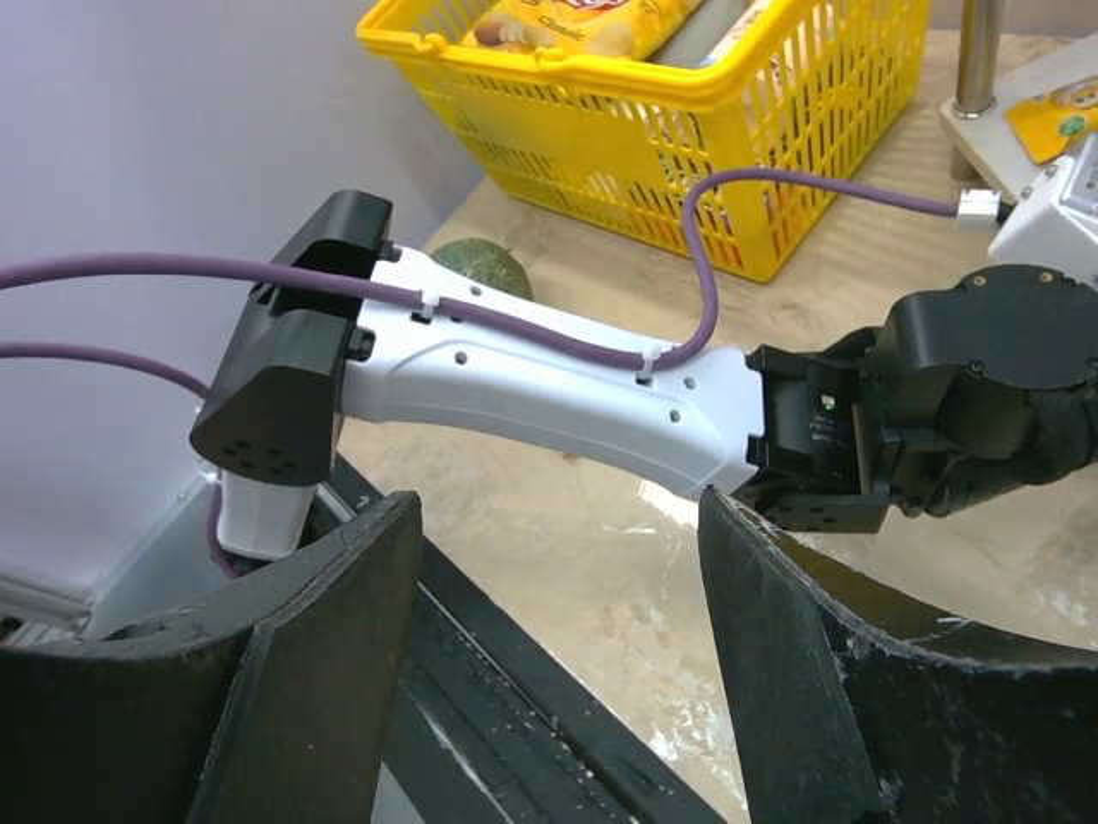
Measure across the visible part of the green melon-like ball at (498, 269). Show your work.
Actual span ≈ 8.5 cm
Edge pixels: (448, 244), (531, 285)
Span in pixels = √((531 − 448)² + (285 − 244)²) = 93 px
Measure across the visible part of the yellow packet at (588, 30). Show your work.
Actual span ≈ 19.2 cm
Edge pixels: (472, 30), (675, 30)
Span in pixels = 675 − 472 = 203 px
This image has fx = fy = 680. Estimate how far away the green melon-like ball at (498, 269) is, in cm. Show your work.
Depth = focal length × actual span / span in pixels = 680 × 8.5 / 93 = 62.2 cm
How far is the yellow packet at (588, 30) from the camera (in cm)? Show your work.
Depth = focal length × actual span / span in pixels = 680 × 19.2 / 203 = 64.3 cm
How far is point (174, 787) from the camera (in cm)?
6.1
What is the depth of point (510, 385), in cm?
27.1
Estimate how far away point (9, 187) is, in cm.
57.9
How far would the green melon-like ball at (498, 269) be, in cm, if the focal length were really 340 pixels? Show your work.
Depth = focal length × actual span / span in pixels = 340 × 8.5 / 93 = 31.1 cm
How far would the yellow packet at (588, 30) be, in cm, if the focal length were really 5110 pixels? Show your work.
Depth = focal length × actual span / span in pixels = 5110 × 19.2 / 203 = 483.3 cm
